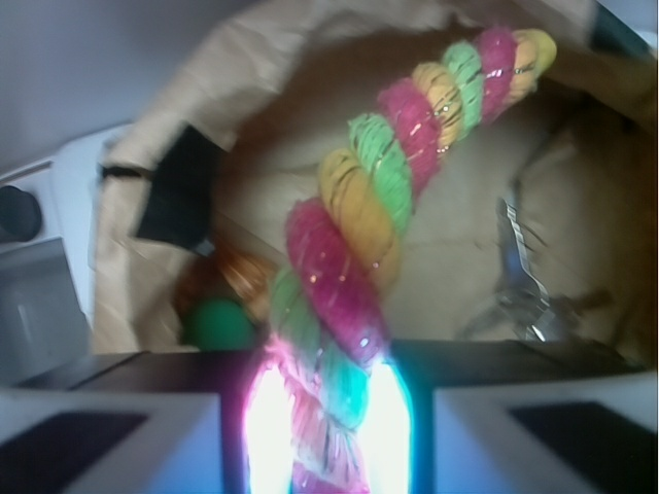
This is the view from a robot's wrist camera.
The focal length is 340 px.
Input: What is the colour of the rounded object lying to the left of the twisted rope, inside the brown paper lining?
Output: It is green.
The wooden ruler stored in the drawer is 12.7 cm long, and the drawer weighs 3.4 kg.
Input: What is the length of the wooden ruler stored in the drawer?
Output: 12.7 cm
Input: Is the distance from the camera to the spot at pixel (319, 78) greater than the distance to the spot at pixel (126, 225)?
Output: yes
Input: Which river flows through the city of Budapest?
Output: The Danube flows through the city of Budapest.
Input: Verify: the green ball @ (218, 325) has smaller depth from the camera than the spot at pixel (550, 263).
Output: yes
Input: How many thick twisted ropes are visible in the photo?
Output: There is one thick twisted rope visible.
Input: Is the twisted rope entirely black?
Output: No, it is not.
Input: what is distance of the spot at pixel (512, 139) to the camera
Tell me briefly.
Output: Roughly 7.4 inches.
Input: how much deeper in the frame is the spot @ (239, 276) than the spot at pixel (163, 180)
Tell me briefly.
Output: I'd say 2.8 inches.
